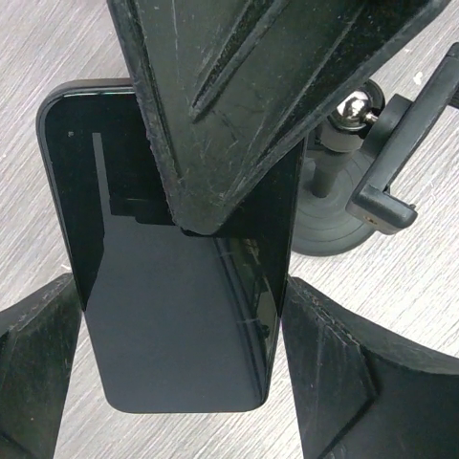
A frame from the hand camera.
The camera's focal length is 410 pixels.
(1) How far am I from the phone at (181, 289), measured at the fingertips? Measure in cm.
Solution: 1.4 centimetres
